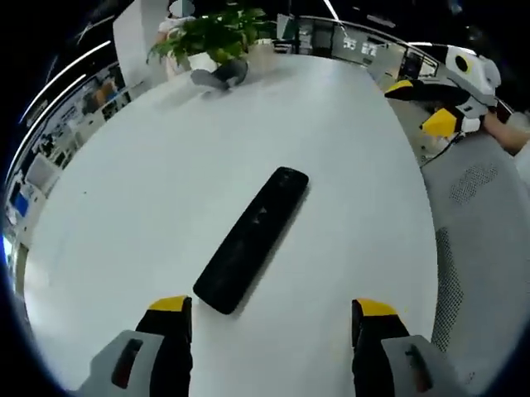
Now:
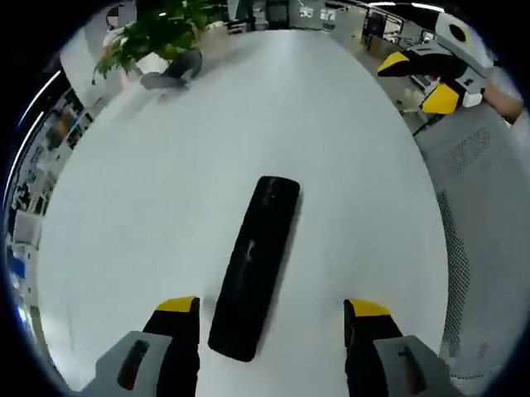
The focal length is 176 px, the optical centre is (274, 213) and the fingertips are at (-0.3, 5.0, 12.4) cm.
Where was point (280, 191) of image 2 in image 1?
[292, 180]
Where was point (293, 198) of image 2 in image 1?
[301, 185]
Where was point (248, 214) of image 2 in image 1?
[258, 197]
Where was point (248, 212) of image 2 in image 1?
[258, 195]
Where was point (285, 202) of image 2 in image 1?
[293, 186]
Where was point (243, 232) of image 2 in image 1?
[247, 212]
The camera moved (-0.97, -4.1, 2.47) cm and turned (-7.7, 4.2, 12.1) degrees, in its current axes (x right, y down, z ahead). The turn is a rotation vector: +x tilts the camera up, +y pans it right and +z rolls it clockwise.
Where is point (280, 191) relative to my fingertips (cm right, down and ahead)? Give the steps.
Same point in image 1: (292, 180)
Lens distortion: small
Without the rotation = (292, 180) rotated by (7.7, -4.2, -12.1) degrees = (269, 153)
Parallax in y = 153 - 191 = -38 px
Pixels from centre = 153 - 213 = -60 px
Depth = (focal length × move down - pixels from centre × move ahead) / parallax = (176 × (-4.1) - (-60) × 2.47) / (-38) = (-721.6 - (-148.2)) / (-38) = -573.4 / (-38) = 15.1 cm
Right of the camera = (x - centre x) × depth / focal length = (280 - 274) × 15.1 / 176 = 0.5 cm
Down from the camera = (y - centre y) × depth / focal length = (191 - 213) × 15.1 / 176 = -1.9 cm
Offset = (right, down, depth) - fingertips = (0.5, -1.9, 15.1) - (-0.3, 5.0, 12.4) = (0.8, -6.9, 2.7) cm
Between the fingers? no
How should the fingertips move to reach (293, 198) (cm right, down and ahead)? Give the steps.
Same point in image 1: (301, 185)
Lens distortion: small
Without the rotation = (301, 185) rotated by (7.7, -4.2, -12.1) degrees = (280, 157)
Parallax in y = 157 - 198 = -41 px
Pixels from centre = 157 - 213 = -56 px
Depth = (focal length × move down - pixels from centre × move ahead) / parallax = (176 × (-4.1) - (-56) × 2.47) / (-41) = (-721.6 - (-138.32)) / (-41) = -583.28 / (-41) = 14.2 cm
Right of the camera = (x - centre x) × depth / focal length = (293 - 274) × 14.2 / 176 = 1.5 cm
Down from the camera = (y - centre y) × depth / focal length = (198 - 213) × 14.2 / 176 = -1.2 cm
Offset = (right, down, depth) - fingertips = (1.5, -1.2, 14.2) - (-0.3, 5.0, 12.4) = (1.8, -6.2, 1.8) cm
Between the fingers? no
